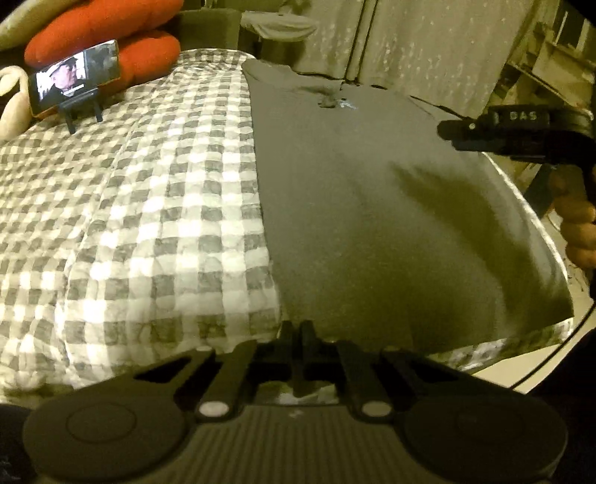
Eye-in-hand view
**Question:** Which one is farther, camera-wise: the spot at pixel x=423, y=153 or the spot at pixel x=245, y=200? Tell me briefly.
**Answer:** The spot at pixel x=423, y=153, by depth.

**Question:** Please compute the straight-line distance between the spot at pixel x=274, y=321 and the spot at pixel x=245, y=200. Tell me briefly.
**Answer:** Roughly 112 millimeters in a straight line.

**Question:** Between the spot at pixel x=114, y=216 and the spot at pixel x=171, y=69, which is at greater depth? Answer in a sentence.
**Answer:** The spot at pixel x=171, y=69 is the farther one.

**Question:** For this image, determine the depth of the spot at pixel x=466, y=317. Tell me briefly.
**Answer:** About 198 millimeters from the camera.

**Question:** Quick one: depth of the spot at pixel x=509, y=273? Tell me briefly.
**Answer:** About 234 millimeters.

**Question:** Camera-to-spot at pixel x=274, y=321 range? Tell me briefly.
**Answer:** Roughly 185 millimeters from the viewpoint.

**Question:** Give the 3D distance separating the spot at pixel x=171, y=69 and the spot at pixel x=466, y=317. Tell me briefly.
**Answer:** roughly 681 millimeters

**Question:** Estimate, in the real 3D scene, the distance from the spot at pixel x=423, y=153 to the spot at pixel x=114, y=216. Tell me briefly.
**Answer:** Estimated: 377 millimeters.

